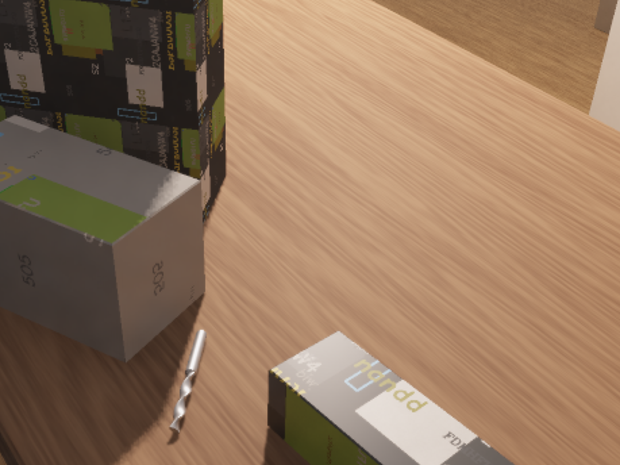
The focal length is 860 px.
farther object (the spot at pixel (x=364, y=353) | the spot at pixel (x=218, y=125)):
The spot at pixel (x=218, y=125).
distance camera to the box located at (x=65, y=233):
41.1 centimetres.
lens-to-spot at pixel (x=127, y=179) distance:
44.5 centimetres.
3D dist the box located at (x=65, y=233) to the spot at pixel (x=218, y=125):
16.5 centimetres.
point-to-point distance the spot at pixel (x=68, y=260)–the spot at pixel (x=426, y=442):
19.1 centimetres.
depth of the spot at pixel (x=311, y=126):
65.9 centimetres.
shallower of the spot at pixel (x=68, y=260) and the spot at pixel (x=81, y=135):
The spot at pixel (x=68, y=260).
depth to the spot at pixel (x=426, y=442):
35.4 centimetres.
